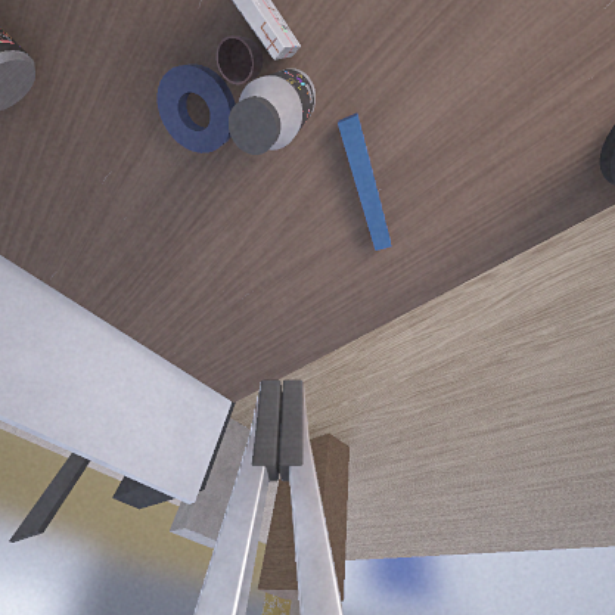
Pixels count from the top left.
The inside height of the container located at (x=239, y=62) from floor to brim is 3.1 cm.
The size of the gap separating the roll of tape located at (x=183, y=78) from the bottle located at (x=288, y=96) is 3.4 cm.
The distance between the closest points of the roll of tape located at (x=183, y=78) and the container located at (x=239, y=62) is 1.3 cm.
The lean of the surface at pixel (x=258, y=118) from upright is 90°.
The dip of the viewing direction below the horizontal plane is 49°.
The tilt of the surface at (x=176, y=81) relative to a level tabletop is 0°.
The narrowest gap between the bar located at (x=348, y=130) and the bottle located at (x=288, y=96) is 2.6 cm.
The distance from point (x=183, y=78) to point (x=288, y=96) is 13.9 cm.
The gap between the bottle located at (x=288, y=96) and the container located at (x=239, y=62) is 1.2 cm.
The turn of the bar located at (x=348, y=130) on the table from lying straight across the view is 68°.
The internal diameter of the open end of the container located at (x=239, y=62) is 2.8 cm.
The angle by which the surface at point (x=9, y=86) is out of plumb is 0°.
